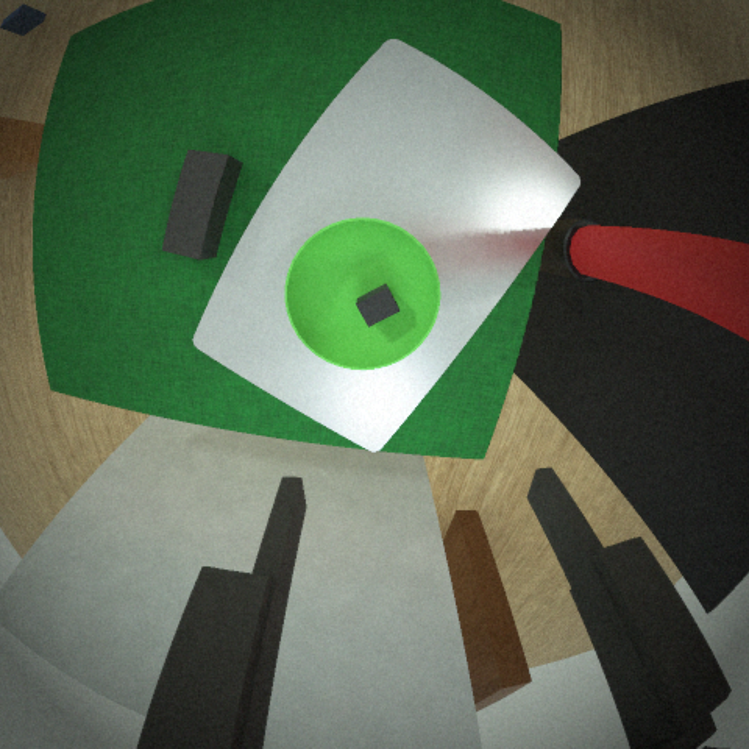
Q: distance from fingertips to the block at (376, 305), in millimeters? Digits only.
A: 294
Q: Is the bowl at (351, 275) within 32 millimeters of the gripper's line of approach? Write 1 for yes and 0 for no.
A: 0
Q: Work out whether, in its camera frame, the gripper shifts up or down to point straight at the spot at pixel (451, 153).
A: up
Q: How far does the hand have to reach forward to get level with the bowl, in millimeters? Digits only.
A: 339
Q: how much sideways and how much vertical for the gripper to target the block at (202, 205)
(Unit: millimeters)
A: 212 to the left and 131 up
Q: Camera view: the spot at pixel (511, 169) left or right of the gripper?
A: right
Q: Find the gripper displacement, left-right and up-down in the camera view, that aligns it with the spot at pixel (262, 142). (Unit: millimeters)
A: 151 to the left and 213 up
